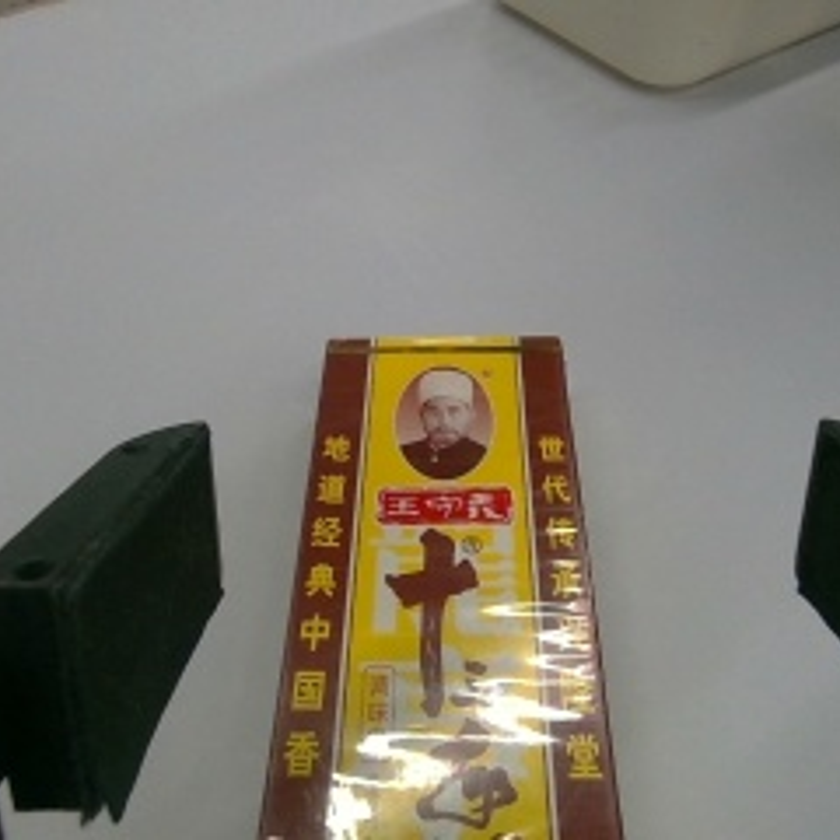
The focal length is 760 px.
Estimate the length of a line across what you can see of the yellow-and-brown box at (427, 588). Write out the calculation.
Real size ≈ 5.7 cm
Opposite edges: (295, 588), (589, 588)
Size in pixels = 589 - 295 = 294 px
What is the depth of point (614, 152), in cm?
28.1
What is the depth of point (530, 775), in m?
0.125
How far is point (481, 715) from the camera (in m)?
0.131
